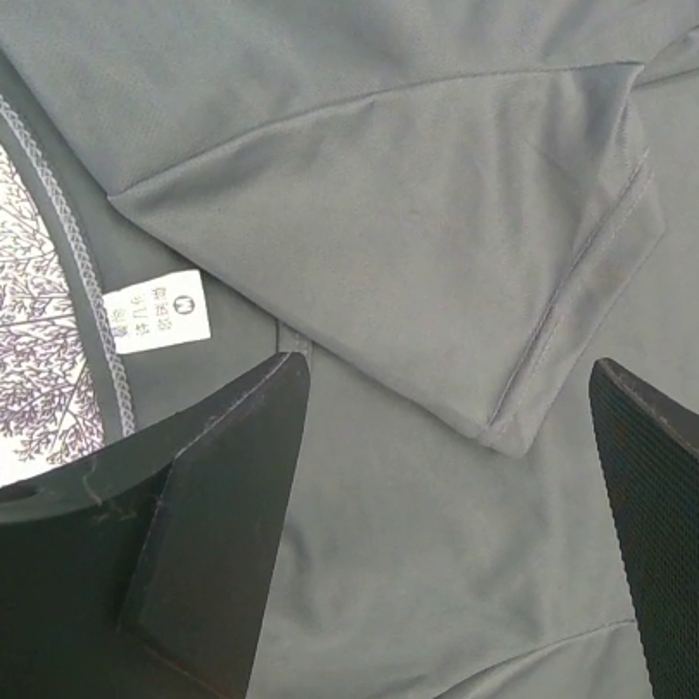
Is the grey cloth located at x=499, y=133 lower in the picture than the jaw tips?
No.
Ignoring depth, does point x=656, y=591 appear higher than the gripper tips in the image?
No.
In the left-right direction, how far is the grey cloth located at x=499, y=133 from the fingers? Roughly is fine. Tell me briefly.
Looks like 0.02 metres to the right.
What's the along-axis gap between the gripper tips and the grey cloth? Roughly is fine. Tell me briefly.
The grey cloth: 0.13 metres.
